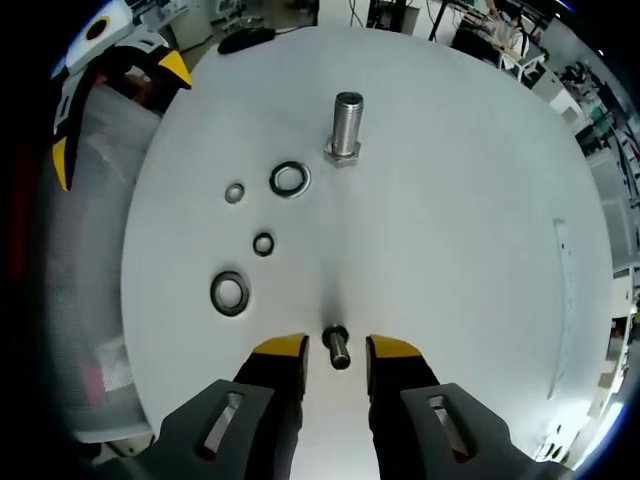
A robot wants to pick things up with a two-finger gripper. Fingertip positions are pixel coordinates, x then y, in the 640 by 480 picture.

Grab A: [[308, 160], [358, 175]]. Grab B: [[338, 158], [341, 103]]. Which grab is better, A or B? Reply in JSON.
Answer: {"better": "B", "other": "misses"}

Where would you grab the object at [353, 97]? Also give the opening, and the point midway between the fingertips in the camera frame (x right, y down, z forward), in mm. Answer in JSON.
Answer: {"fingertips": [[318, 128], [373, 135]], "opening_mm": 41, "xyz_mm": [14, -84, 142]}

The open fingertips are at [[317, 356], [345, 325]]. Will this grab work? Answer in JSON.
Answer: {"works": true}

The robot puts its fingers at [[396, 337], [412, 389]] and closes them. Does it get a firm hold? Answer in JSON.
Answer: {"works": false, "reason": "misses"}

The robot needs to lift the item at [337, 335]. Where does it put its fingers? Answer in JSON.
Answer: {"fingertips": [[333, 375], [337, 314]]}

